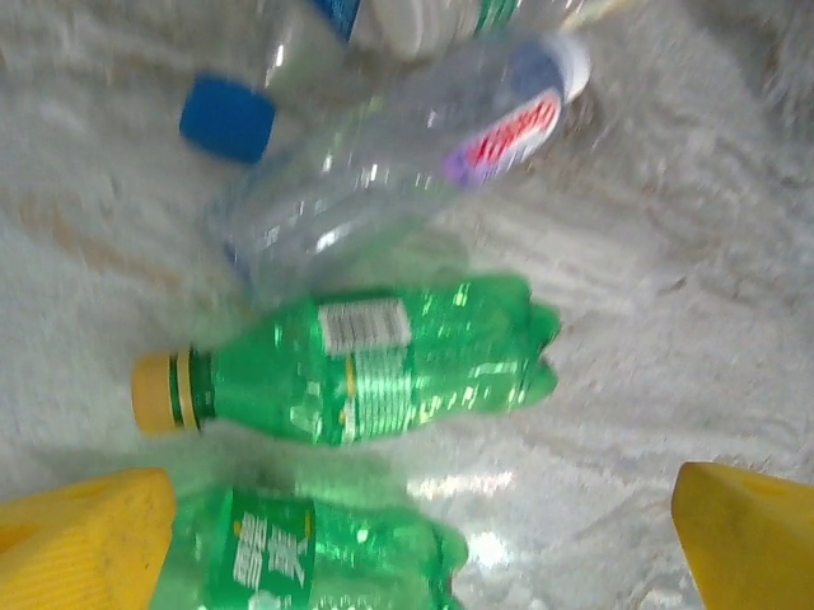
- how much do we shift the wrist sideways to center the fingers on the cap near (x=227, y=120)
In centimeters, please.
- 6.6 cm left
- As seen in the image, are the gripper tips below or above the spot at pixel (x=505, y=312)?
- below
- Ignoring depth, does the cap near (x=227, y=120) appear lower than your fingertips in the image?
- no
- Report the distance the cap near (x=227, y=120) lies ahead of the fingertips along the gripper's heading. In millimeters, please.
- approximately 111 mm
